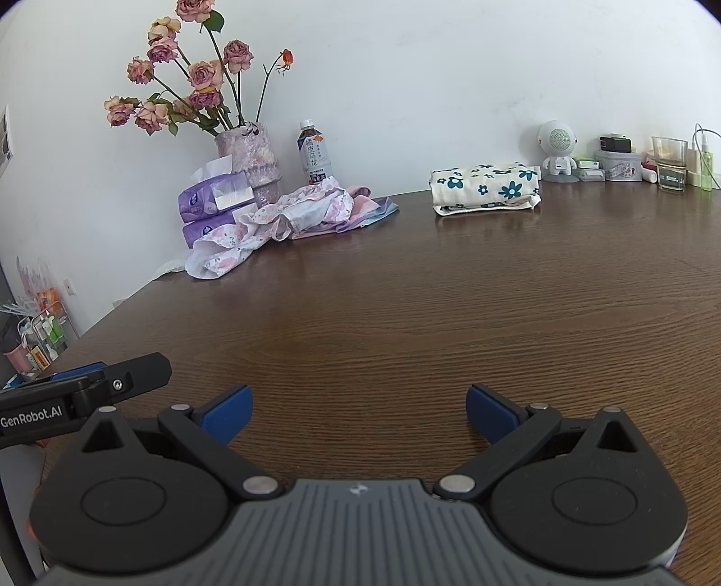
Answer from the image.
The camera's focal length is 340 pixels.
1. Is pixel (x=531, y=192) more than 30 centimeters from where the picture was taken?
Yes.
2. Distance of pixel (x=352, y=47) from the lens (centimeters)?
58.5 centimeters.
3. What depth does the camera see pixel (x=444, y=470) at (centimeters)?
12.8 centimeters.
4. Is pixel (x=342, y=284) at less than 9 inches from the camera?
No.
